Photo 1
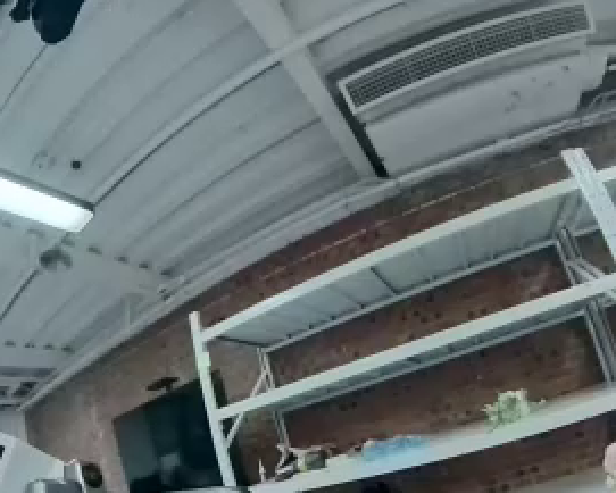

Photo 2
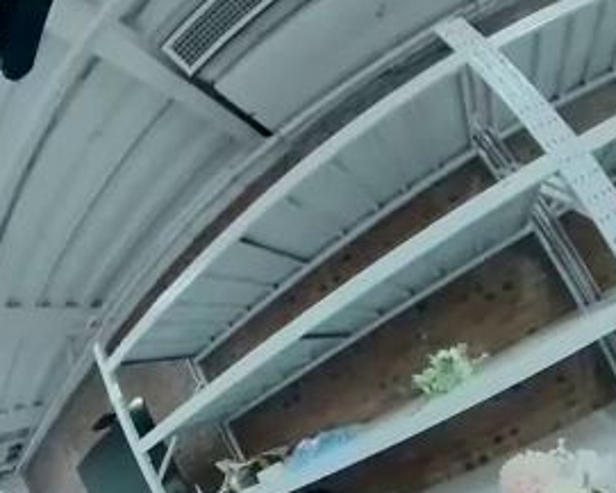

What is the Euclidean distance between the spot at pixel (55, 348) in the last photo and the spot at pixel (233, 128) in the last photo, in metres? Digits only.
2.53
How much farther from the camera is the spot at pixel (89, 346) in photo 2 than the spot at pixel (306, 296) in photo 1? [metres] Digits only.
0.96
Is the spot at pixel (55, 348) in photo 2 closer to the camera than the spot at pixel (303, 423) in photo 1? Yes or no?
No.
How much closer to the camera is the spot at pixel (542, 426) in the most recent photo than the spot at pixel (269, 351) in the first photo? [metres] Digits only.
1.17
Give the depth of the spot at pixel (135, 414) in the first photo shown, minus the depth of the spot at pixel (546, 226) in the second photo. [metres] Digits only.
0.88
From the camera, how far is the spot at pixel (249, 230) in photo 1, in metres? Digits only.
2.77
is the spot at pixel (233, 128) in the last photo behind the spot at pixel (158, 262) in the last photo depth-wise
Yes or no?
No.
